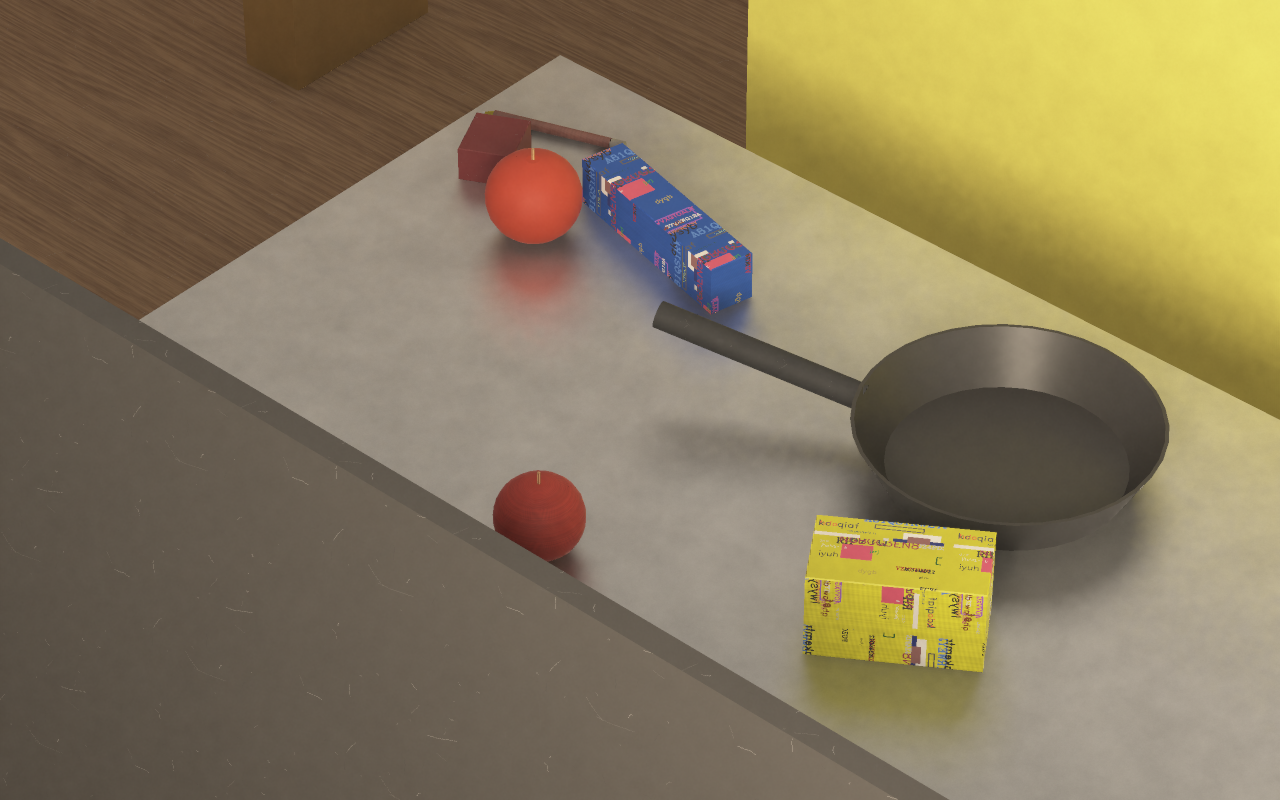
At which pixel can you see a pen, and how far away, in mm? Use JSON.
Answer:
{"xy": [564, 131], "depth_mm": 3538}

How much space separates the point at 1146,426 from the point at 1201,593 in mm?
164

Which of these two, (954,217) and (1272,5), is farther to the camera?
(954,217)

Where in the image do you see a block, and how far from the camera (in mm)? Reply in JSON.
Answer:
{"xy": [490, 144], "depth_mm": 3482}

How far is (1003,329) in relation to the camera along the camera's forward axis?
10.732 feet

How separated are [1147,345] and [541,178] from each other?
2.077 ft

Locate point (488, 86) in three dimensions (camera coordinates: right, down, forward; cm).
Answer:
(-17.1, -35.3, 475.8)

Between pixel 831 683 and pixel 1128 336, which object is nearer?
pixel 831 683

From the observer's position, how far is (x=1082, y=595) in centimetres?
309.5

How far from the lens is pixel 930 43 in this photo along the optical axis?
371.4 cm

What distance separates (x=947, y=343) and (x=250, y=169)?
1.536m

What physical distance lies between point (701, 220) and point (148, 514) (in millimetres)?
639

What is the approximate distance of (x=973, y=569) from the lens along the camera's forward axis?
9.860ft

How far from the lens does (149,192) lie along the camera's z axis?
15.099 feet

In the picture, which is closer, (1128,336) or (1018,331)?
(1018,331)

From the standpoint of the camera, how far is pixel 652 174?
11.243 ft

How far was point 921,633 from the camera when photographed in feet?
9.892

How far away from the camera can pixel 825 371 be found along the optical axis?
322.0 centimetres

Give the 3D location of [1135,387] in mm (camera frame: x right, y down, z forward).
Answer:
(378, -10, 3224)
